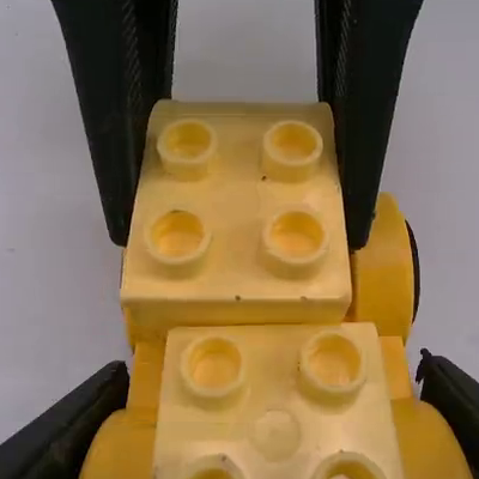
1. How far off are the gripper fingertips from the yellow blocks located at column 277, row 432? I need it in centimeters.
3.5 centimetres
